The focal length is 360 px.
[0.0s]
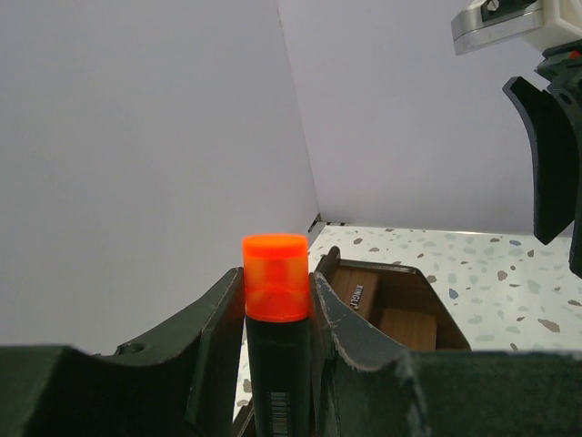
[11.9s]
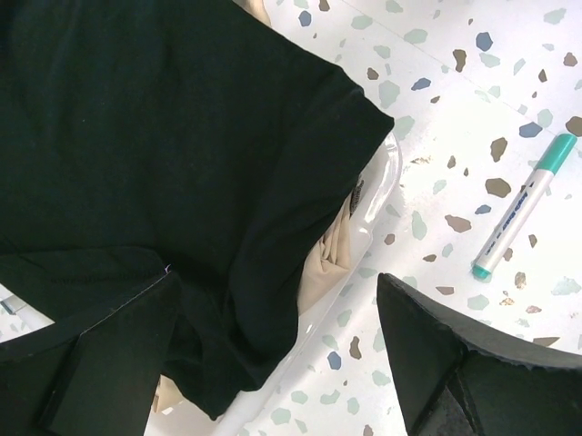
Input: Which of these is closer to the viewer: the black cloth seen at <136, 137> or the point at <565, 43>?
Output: black cloth seen at <136, 137>
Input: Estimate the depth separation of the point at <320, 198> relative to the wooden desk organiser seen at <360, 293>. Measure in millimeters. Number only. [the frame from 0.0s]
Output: 424
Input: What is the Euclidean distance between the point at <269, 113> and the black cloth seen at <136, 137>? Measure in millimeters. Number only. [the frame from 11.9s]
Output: 79
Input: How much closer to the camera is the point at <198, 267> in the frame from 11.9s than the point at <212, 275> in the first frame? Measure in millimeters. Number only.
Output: 234
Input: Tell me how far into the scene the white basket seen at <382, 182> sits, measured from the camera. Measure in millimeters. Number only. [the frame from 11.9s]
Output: 203
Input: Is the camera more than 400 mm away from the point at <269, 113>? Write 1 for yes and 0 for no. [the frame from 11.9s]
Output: 0
